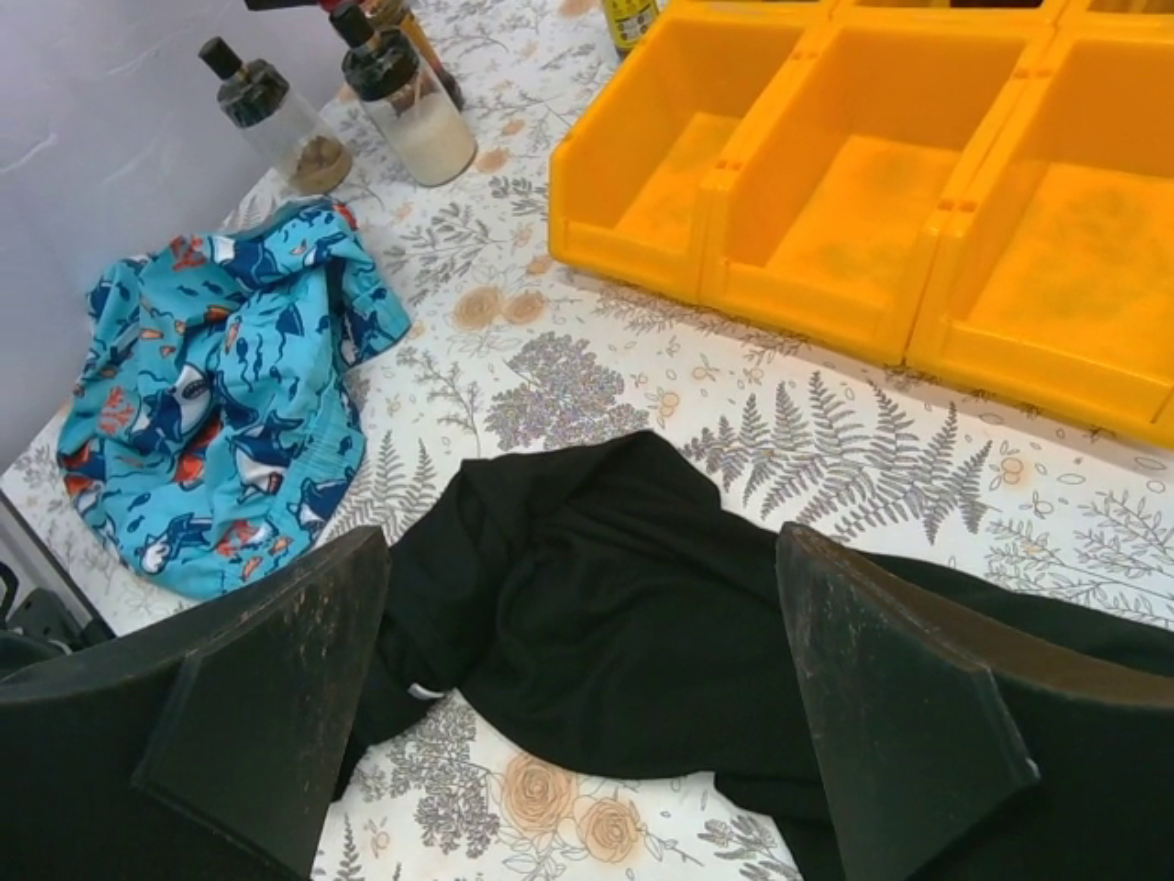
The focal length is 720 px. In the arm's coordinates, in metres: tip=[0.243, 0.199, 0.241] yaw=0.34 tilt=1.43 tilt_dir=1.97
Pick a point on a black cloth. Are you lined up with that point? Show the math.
Black cloth: at (580, 588)
Going straight down, the gripper lands at: (758, 723)
Offset right in the picture ≈ -0.079 m
Offset up in the picture ≈ 0.067 m
Picture right, in the arm's axes = (cos(yaw), sin(yaw)) = (cos(0.34), sin(0.34)) = (0.943, 0.333)
Picture up, in the arm's axes = (-sin(yaw), cos(yaw)) = (-0.333, 0.943)
Move = offset right · picture right + offset up · picture up = -0.079 · (0.943, 0.333) + 0.067 · (-0.333, 0.943) = (-0.097, 0.037) m
New position = tip + move = (0.243, 0.199) + (-0.097, 0.037) = (0.146, 0.236) m
Distance to move = √((-0.097)² + 0.037²) = 0.104 m
Lined up (within 0.02 m)? 0.104 ≥ 0.02, so no
